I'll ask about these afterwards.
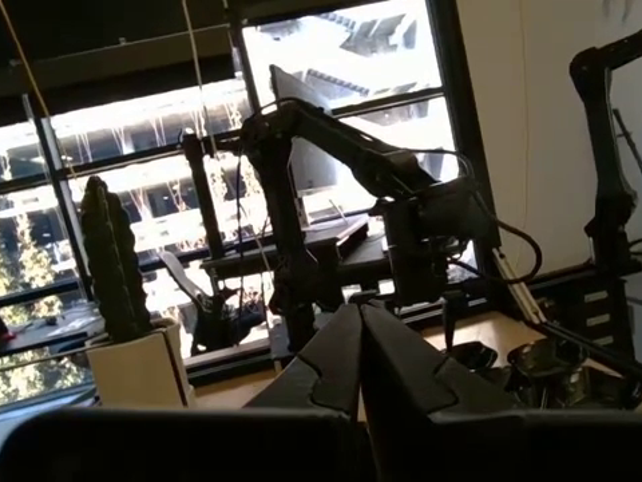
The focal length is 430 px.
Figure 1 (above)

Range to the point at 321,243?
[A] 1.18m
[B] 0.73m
[A] 1.18m
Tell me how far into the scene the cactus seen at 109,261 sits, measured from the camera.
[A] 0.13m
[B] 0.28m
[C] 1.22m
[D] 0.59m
[D] 0.59m
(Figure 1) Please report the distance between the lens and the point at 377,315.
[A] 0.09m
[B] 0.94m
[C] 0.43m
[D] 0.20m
[A] 0.09m
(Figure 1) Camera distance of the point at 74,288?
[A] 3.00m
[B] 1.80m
[A] 3.00m
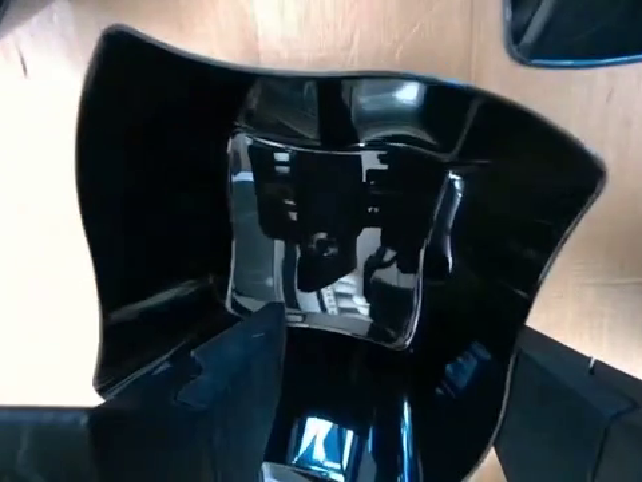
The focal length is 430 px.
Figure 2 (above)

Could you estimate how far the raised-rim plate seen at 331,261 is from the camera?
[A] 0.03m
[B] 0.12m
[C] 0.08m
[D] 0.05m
[B] 0.12m
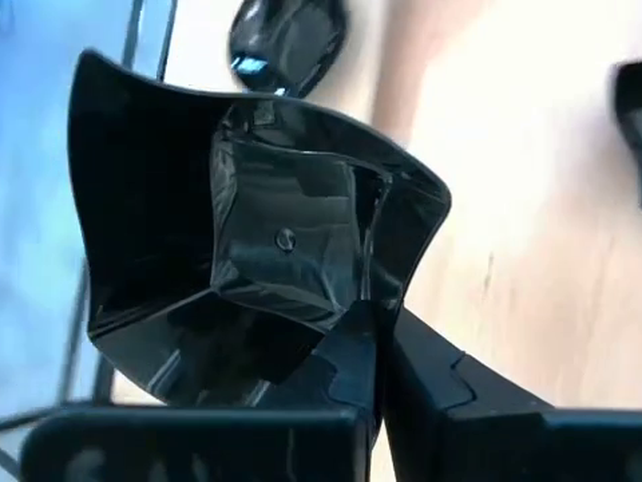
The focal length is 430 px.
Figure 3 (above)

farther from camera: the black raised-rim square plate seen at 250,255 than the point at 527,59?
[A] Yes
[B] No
[B] No
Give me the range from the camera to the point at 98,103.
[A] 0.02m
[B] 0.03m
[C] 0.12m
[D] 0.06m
[C] 0.12m
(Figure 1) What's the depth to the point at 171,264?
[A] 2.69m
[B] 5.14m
[A] 2.69m
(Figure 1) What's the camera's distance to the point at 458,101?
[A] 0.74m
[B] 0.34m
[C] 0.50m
[A] 0.74m
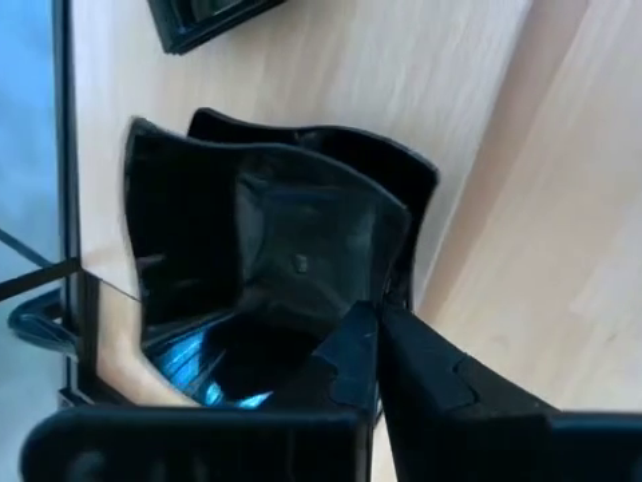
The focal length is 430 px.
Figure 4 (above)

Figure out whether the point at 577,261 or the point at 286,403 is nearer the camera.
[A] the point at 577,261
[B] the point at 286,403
[B] the point at 286,403
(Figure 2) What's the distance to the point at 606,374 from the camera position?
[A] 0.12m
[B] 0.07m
[B] 0.07m
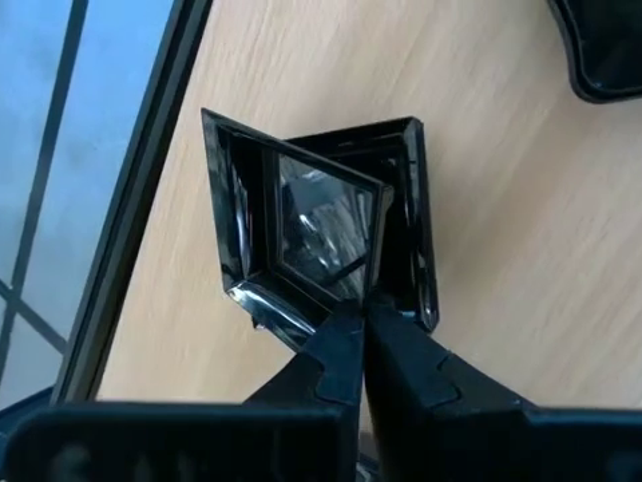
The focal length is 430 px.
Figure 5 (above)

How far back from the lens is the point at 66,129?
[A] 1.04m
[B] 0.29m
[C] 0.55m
[A] 1.04m
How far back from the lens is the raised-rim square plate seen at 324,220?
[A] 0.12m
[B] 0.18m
[A] 0.12m
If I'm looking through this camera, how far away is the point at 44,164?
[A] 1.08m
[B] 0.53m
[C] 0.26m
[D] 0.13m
[A] 1.08m
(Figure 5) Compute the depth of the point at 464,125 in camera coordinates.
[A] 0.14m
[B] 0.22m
[A] 0.14m
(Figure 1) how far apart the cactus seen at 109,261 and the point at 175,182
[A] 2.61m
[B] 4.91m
[A] 2.61m
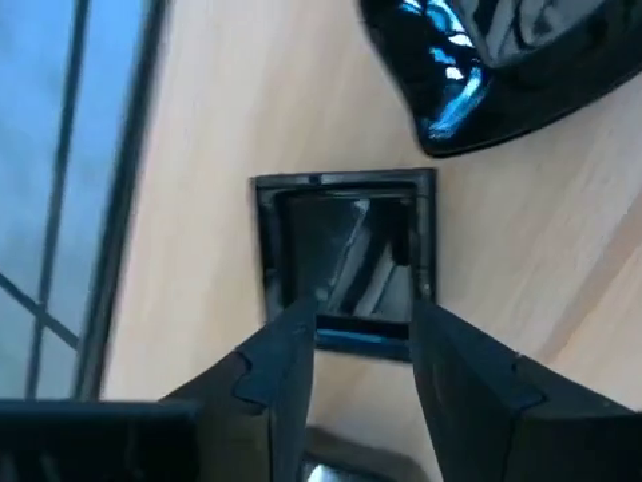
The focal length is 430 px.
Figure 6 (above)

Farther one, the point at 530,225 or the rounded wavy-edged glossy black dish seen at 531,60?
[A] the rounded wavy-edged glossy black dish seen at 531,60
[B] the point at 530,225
[B] the point at 530,225
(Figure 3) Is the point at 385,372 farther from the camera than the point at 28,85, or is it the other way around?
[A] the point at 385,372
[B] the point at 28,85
[B] the point at 28,85
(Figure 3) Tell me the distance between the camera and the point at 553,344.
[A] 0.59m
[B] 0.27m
[B] 0.27m
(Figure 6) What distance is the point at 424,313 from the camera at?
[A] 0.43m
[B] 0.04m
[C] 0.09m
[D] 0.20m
[C] 0.09m
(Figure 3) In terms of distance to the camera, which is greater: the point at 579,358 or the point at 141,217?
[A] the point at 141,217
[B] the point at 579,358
[B] the point at 579,358
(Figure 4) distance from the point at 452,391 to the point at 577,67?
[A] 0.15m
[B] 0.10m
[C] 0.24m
[A] 0.15m
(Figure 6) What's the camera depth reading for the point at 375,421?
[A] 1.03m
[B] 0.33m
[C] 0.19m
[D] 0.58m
[C] 0.19m
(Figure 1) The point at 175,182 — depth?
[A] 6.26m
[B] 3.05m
[B] 3.05m
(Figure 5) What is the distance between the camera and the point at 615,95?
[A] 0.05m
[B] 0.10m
[B] 0.10m
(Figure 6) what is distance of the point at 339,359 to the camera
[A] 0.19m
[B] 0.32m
[A] 0.19m
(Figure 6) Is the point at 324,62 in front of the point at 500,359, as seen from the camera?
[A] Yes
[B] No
[B] No
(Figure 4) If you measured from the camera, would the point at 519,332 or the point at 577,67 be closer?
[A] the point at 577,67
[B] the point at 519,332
[A] the point at 577,67
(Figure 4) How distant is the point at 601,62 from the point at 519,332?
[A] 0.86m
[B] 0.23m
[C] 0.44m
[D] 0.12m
[D] 0.12m
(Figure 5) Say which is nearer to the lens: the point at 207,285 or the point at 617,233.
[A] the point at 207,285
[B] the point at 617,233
[B] the point at 617,233
